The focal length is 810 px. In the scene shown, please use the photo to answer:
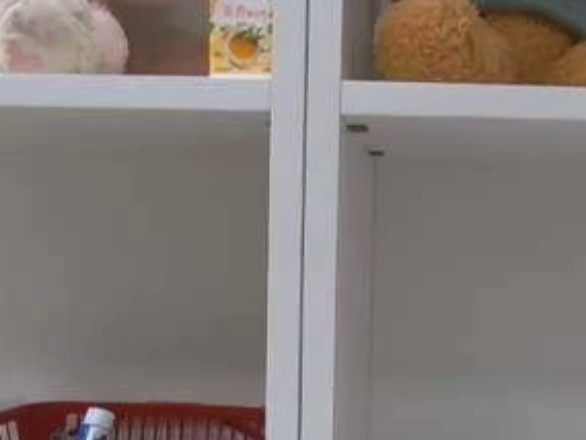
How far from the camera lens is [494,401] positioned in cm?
66.2

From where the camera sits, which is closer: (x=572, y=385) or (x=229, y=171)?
(x=572, y=385)

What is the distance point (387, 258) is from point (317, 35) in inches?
10.72

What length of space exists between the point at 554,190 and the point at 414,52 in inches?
10.25

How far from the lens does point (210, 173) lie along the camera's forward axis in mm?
708

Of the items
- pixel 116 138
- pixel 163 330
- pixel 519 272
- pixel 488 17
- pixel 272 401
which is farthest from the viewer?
pixel 163 330

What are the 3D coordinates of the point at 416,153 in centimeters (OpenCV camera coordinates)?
(9.4, -5.0, 61.0)

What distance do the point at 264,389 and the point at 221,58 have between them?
31.2 cm

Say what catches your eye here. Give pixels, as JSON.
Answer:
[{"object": "red basket", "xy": [181, 438]}]

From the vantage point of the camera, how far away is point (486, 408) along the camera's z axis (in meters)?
0.663

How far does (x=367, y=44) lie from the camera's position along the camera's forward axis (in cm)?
55.9

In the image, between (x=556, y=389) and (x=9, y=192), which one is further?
(x=9, y=192)

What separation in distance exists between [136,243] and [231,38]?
0.903ft

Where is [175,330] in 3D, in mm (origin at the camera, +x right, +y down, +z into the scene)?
(-99, 96, 711)

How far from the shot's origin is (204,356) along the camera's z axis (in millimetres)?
706

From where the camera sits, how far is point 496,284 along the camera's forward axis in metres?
0.664

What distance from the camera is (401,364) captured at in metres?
0.677

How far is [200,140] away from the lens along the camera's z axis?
1.962ft
